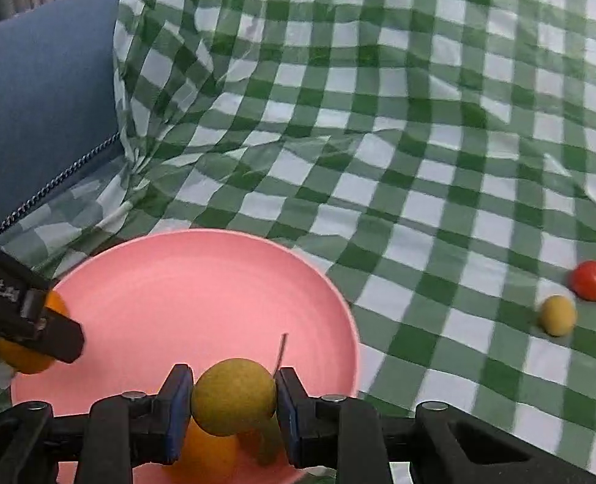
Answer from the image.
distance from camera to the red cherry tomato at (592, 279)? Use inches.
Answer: 11.4 inches
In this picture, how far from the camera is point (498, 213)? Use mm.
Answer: 364 millimeters
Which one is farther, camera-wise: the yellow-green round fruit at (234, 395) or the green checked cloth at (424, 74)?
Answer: the green checked cloth
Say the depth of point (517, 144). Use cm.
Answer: 40.9 centimeters
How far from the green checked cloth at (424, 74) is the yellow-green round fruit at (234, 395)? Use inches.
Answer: 16.3 inches
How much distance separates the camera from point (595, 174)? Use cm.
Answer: 38.3 centimeters
